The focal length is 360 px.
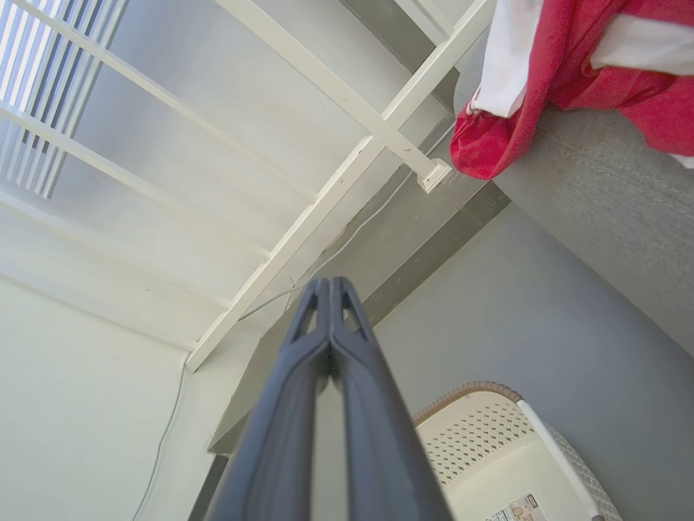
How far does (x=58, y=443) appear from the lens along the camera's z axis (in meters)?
0.832

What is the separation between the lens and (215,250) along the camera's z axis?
1.091m

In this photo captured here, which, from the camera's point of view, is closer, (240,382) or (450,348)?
(450,348)

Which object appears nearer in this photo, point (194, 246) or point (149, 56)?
point (149, 56)

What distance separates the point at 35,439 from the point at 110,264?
477mm

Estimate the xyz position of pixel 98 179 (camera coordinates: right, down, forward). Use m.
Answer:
(-0.676, -0.222, 0.898)

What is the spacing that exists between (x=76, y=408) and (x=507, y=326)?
41.20 inches

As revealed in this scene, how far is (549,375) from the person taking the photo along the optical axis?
51.0 centimetres

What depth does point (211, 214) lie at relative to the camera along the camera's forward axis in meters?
1.035

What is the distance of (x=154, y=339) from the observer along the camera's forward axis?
3.190 ft

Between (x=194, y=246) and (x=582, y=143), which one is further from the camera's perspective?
(x=194, y=246)

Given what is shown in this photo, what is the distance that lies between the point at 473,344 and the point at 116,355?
911mm

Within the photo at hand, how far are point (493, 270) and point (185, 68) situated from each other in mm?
830

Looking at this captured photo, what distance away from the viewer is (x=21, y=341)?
0.799 meters

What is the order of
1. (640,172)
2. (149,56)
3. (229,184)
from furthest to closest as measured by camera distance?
(229,184) > (149,56) > (640,172)

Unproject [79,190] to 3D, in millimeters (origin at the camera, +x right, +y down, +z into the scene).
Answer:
(-737, -193, 901)

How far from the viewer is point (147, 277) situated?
0.984 m

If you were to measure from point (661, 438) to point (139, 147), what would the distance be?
1.139 m

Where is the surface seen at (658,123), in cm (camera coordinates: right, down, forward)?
(15.5, -6.8, 18.1)

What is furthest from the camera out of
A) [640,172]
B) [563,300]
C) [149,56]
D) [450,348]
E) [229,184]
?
[229,184]

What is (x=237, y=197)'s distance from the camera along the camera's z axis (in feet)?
3.356

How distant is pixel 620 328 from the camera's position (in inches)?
18.57

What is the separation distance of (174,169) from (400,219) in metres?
0.636
